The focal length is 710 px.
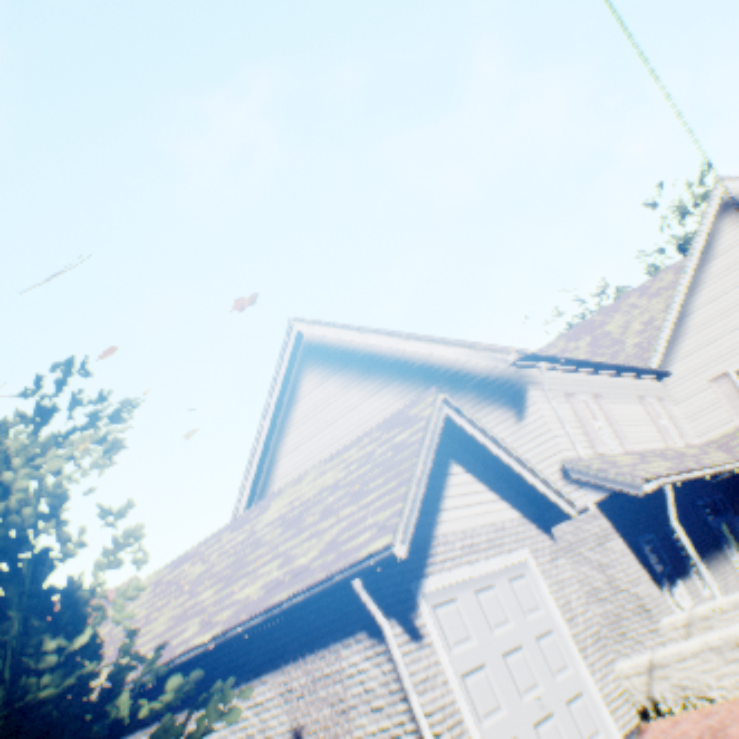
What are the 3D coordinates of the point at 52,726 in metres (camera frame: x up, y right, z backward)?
(-1.63, -1.47, -3.30)

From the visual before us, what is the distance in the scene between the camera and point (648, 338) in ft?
87.0

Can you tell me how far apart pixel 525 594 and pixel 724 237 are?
1638 cm

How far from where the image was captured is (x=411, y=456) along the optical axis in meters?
10.8

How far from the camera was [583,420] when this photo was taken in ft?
57.5

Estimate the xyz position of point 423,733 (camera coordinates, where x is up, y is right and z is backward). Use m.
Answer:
(-4.31, 0.59, -8.99)

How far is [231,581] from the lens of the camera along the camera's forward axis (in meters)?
12.5

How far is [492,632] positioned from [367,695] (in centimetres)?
224

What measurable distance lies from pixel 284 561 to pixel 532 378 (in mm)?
8126

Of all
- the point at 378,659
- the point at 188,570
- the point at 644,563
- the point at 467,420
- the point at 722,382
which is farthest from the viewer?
the point at 722,382

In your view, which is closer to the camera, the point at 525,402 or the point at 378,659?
the point at 378,659

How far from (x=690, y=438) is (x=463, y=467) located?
1366 cm

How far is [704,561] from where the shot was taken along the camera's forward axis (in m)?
18.5

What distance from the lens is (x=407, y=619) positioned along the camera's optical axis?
9660 millimetres

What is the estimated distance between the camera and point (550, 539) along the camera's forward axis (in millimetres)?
13577

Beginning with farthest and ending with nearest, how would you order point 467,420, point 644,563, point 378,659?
point 644,563, point 467,420, point 378,659

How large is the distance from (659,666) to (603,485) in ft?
13.0

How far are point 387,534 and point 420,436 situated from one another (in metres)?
2.09

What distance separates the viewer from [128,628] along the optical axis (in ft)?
10.6

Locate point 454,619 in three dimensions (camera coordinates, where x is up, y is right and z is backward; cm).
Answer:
(-346, 113, -1045)

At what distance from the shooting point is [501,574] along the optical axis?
1191 cm

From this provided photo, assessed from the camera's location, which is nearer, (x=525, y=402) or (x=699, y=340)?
(x=525, y=402)
